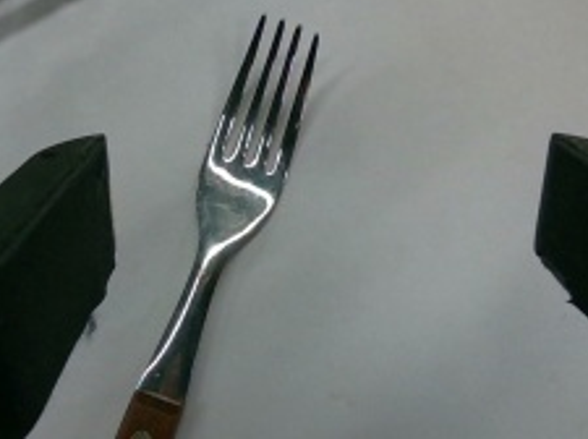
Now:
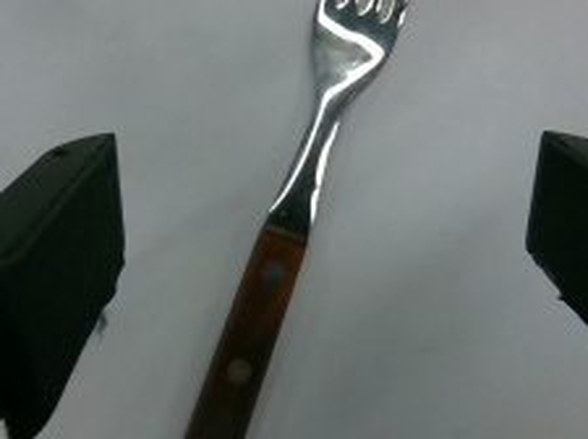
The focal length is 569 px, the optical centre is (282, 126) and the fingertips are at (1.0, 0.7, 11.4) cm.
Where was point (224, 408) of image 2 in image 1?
out of view
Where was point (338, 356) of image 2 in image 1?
out of view
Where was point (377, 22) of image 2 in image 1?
[264, 173]
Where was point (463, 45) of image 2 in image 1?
[349, 196]
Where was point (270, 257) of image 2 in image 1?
[138, 427]
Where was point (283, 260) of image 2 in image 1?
[153, 429]
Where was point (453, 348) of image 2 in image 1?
out of view
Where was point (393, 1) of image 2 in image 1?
[279, 153]
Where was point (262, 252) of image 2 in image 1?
[131, 420]
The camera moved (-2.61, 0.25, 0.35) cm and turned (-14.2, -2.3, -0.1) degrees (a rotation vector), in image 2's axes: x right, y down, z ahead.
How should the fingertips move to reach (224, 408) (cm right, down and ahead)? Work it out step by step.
In image 1: out of view, so can't triangulate
Depth by eye ~ 14.8 cm
Right of the camera = (x - centre x) * depth / focal length = (224 - 282) * 14.8 / 569 = -1.5 cm
Down from the camera = (y - centre y) * depth / focal length = (408 - 126) * 14.8 / 569 = 7.3 cm
Offset = (right, down, depth) - fingertips = (-1.5, 7.3, 14.8) - (1.0, 0.7, 11.4) = (-2.5, 6.6, 3.4) cm
Would the fingertips close on that exact spot? no
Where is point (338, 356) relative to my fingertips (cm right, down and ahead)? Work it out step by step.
In image 1: out of view, so can't triangulate
Depth by eye ~ 15.7 cm
Right of the camera = (x - centre x) * depth / focal length = (338 - 282) * 15.7 / 569 = 1.5 cm
Down from the camera = (y - centre y) * depth / focal length = (356 - 126) * 15.7 / 569 = 6.3 cm
Offset = (right, down, depth) - fingertips = (1.5, 6.3, 15.7) - (1.0, 0.7, 11.4) = (0.5, 5.6, 4.3) cm
Would the fingertips close on that exact spot? no
